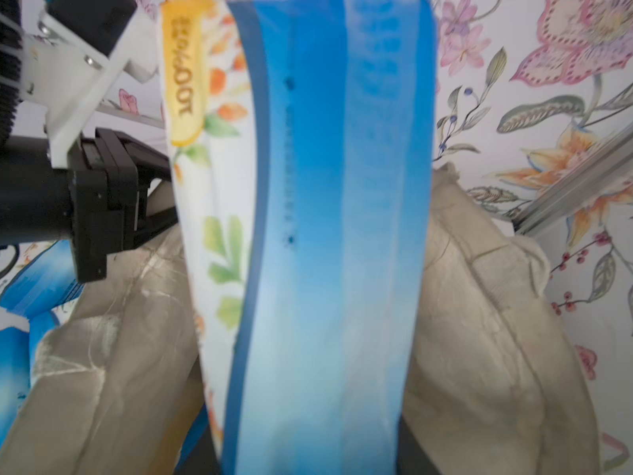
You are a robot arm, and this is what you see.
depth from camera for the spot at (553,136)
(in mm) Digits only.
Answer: 460
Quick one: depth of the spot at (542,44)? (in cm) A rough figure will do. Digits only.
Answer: 37
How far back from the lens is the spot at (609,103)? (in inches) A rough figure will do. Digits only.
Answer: 16
